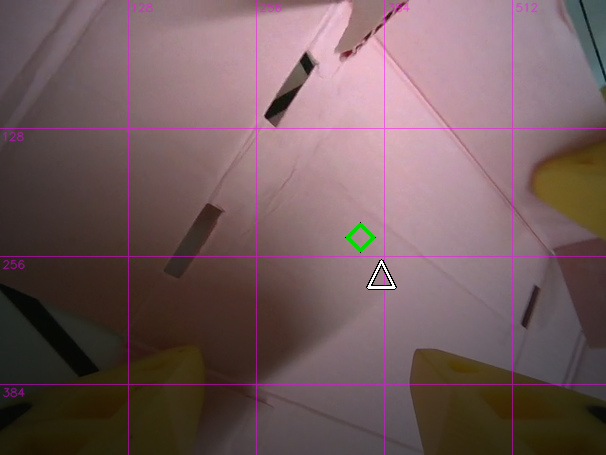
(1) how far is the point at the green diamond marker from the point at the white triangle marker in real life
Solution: Approx. 0.6 inches
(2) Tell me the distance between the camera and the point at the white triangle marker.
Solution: Approx. 5.0 inches
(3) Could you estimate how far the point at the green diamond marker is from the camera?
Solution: Approx. 4.8 inches
